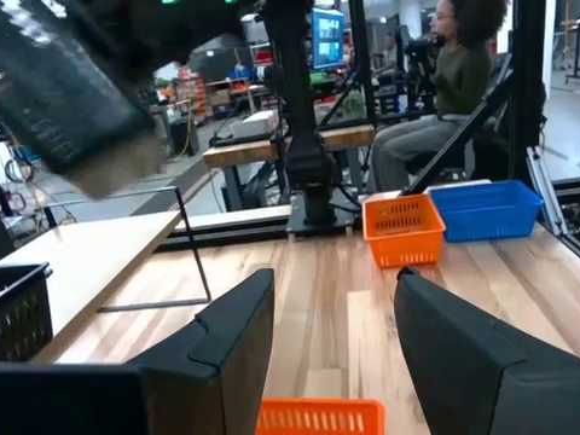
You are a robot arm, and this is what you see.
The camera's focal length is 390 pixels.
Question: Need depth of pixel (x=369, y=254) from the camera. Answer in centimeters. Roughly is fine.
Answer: 64cm.

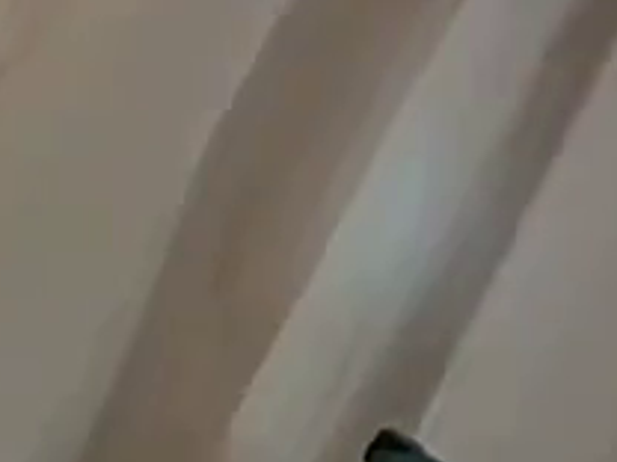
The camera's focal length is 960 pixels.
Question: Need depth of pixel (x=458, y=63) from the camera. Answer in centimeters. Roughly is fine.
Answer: 32cm.

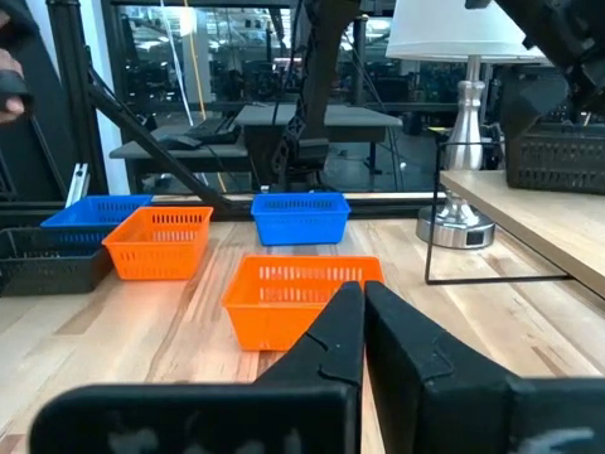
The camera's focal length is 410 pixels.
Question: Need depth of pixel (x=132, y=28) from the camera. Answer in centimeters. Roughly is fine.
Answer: 296cm.

